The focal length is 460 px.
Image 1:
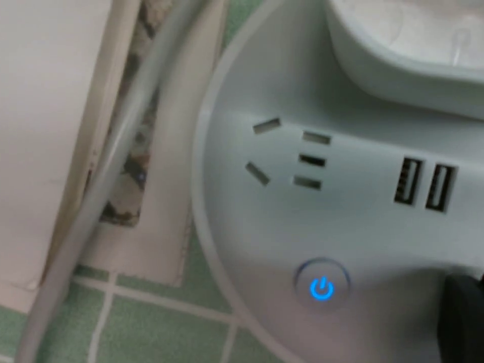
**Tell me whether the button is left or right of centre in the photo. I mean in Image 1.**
Right.

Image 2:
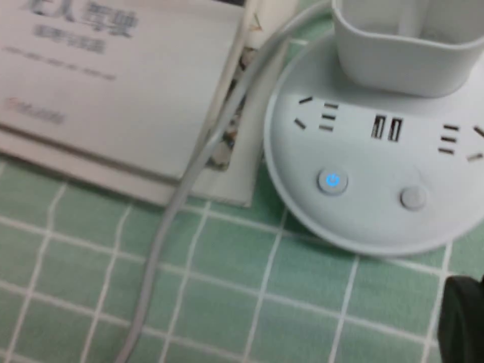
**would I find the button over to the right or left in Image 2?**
Right.

